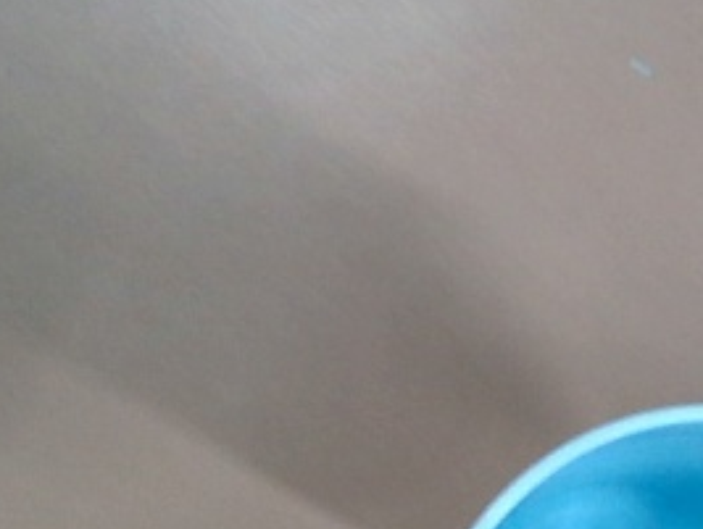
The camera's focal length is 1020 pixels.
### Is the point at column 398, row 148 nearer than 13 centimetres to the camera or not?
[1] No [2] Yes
1

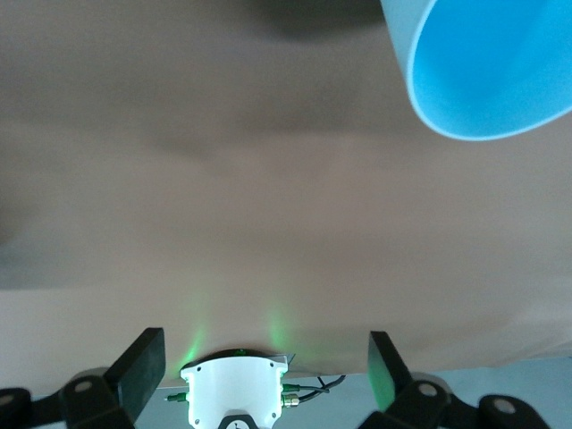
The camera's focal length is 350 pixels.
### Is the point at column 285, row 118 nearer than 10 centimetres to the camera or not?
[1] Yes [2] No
2

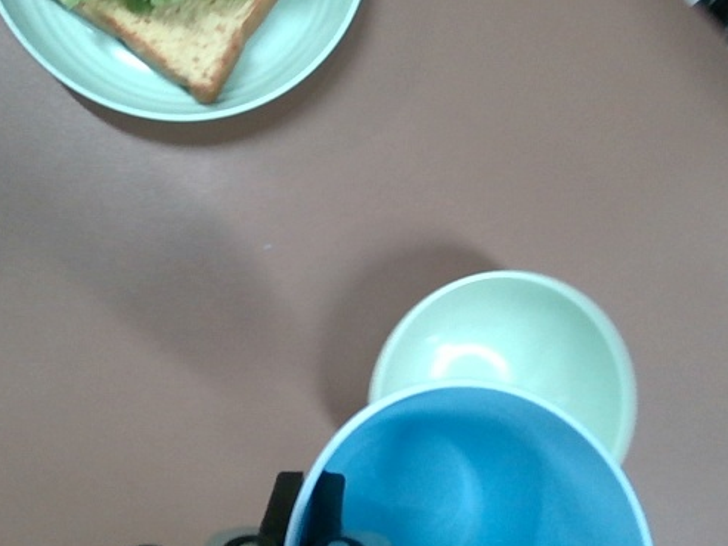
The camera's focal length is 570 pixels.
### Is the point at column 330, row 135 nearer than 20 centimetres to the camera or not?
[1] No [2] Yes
1

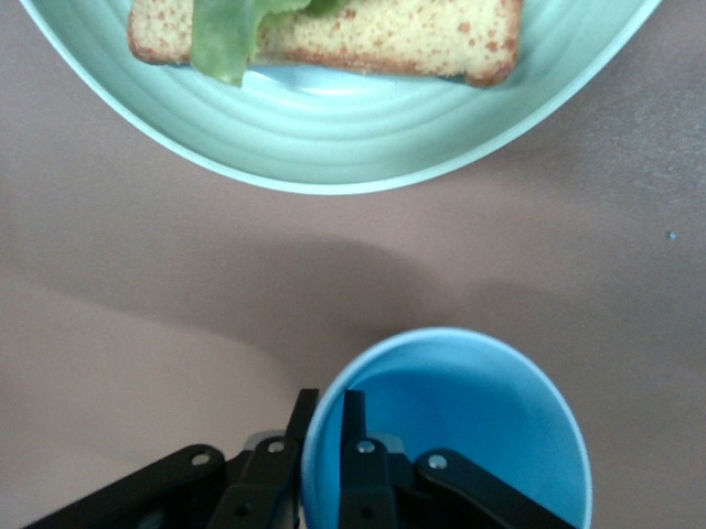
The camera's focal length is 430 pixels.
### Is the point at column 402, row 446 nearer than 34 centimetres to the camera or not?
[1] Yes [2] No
1

